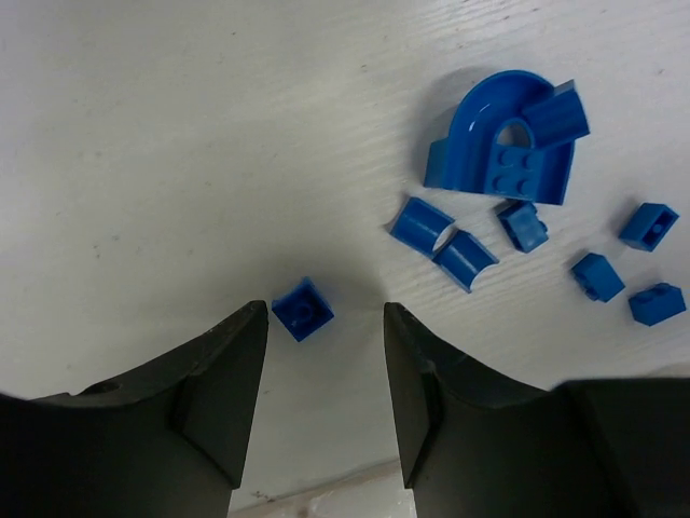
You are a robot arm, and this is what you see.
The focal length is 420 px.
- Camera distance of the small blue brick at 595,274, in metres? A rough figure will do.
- ~0.15 m
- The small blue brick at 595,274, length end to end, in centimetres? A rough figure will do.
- ~2 cm
